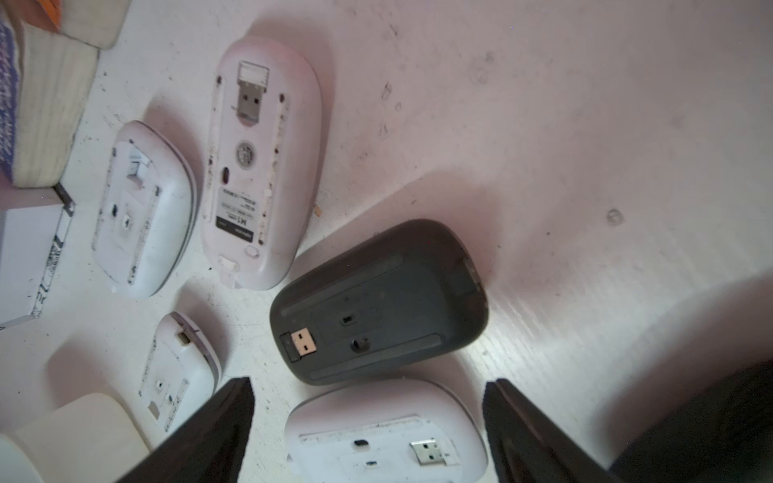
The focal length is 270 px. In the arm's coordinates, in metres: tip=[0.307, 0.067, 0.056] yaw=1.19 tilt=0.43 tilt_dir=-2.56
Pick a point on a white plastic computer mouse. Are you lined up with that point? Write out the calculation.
White plastic computer mouse: at (393, 430)
Spot straight below the gripper: (396, 350)
Offset right in the image ≈ -0.002 m
Offset up in the image ≈ -0.043 m
Image right, in the arm's axes = (cos(yaw), sin(yaw)) = (cos(1.19), sin(1.19)) = (0.372, 0.928)
Image up, in the arm's axes = (-sin(yaw), cos(yaw)) = (-0.928, 0.372)
Move = offset right × image right + offset up × image up = -0.002 × (0.372, 0.928) + (-0.043) × (-0.928, 0.372) = (0.039, -0.018) m
Target = tip + move = (0.307, 0.067) + (0.039, -0.018) = (0.346, 0.049) m
Distance to move = √(0.039² + (-0.018)²) = 0.043 m
Lined up (within 0.02 m)? 0.043 ≥ 0.02, so no
